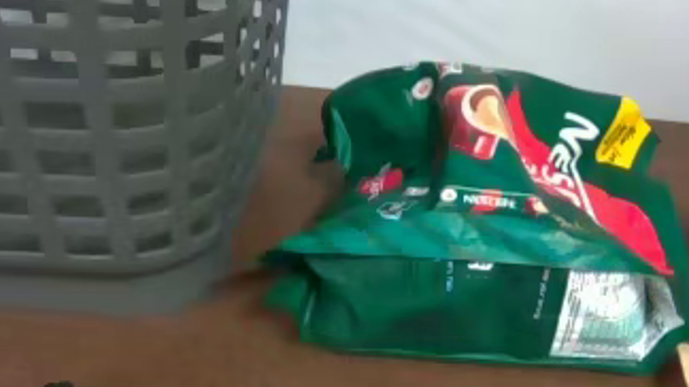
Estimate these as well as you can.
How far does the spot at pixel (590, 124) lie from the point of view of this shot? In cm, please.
41.6 cm

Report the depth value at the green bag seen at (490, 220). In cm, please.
30.2 cm

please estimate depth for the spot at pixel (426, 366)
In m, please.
0.339 m

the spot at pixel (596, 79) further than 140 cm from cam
nope

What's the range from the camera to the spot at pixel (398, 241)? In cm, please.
30.8 cm

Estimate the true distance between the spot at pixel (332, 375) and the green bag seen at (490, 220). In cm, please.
10.7 cm

